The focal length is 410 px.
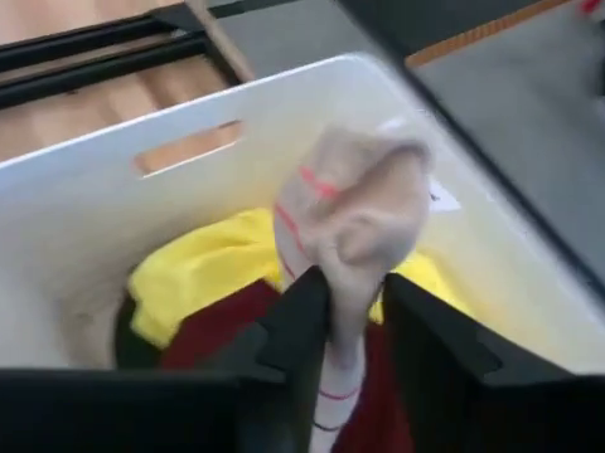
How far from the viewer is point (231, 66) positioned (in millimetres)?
549

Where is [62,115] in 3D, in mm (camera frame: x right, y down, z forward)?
(-280, -130, 484)

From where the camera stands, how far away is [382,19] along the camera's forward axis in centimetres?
185.8

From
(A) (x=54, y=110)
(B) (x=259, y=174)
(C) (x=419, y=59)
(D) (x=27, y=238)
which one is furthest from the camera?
(C) (x=419, y=59)

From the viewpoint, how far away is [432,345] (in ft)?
0.231

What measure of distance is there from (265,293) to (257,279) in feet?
0.070

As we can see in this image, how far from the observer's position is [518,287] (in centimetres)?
26.6

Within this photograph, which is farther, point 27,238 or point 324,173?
point 27,238

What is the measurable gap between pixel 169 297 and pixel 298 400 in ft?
0.799

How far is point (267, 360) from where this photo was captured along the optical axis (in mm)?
60

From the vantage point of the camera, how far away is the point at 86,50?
1.714ft

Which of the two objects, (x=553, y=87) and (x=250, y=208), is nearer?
(x=250, y=208)

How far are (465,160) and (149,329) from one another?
0.250m

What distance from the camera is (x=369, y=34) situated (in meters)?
1.797

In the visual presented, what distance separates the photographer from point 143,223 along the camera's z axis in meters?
0.321

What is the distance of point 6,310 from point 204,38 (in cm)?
43.9

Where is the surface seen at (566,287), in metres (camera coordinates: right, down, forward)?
(0.159, 0.037, 0.239)

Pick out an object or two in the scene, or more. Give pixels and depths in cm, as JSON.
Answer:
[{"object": "striped sock", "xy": [352, 206], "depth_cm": 10.6}, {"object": "white bin", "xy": [25, 215], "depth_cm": 24.5}]
